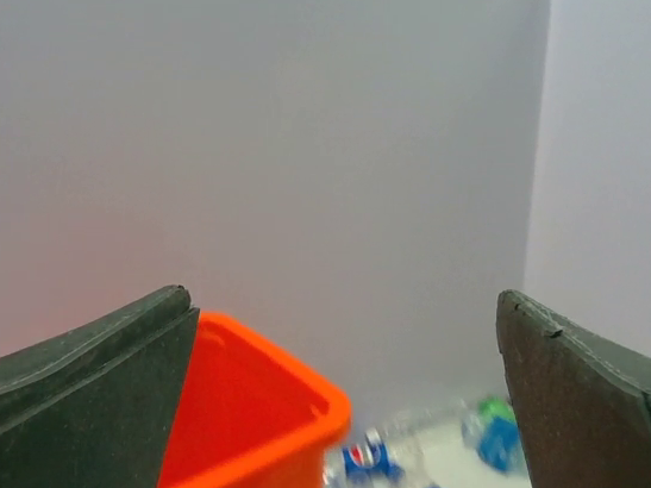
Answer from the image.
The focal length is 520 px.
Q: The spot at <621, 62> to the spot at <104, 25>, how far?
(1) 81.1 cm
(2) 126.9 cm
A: 1
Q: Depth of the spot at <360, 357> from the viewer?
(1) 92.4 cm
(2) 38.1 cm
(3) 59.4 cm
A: 1
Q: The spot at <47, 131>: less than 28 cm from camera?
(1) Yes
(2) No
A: 2
